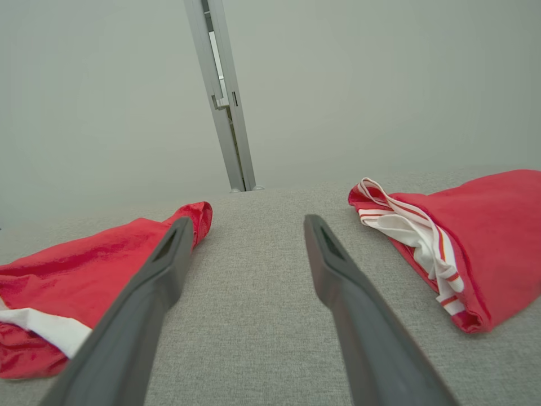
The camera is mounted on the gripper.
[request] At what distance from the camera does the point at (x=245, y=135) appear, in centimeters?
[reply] 73.6 cm
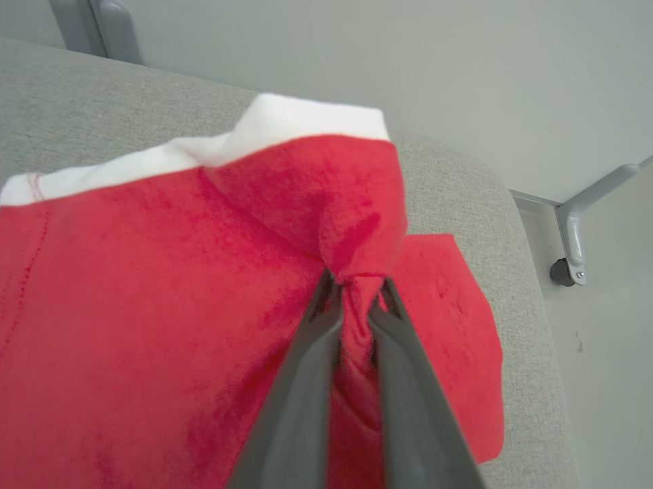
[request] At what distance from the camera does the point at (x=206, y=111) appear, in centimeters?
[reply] 25.3 cm
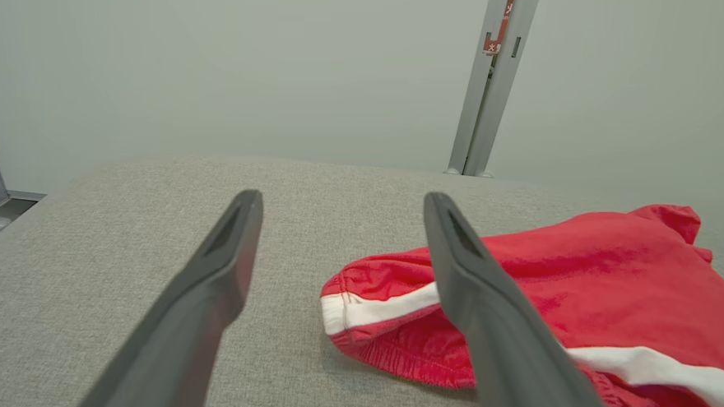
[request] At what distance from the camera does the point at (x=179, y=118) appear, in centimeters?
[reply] 76.2 cm
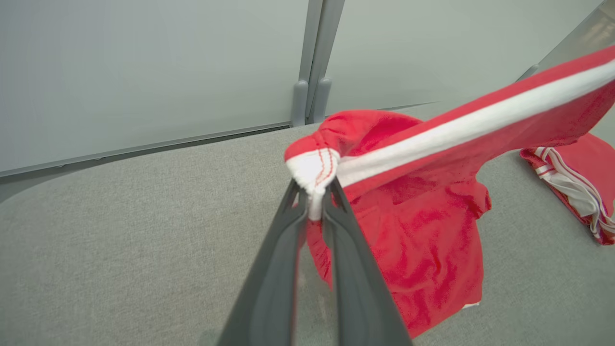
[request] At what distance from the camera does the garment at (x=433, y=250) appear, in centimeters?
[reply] 28.9 cm
